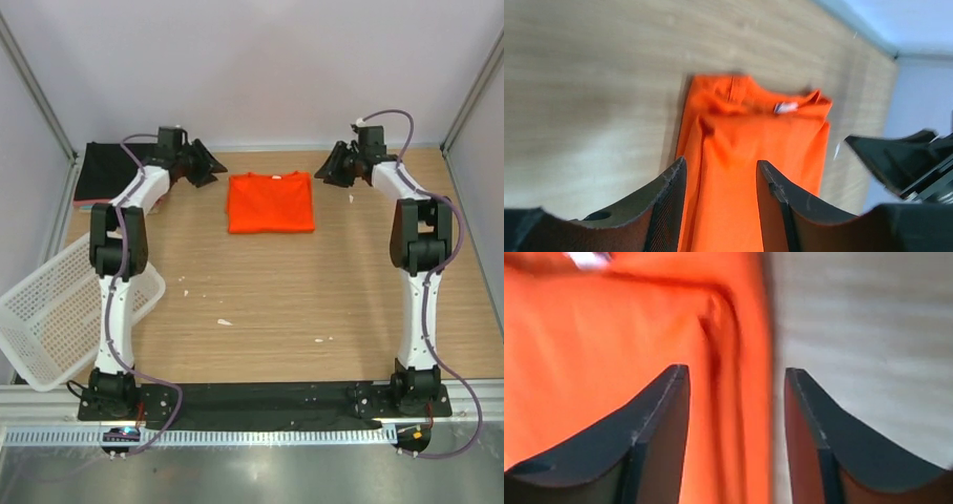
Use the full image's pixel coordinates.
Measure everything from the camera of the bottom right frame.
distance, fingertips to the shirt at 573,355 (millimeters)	118
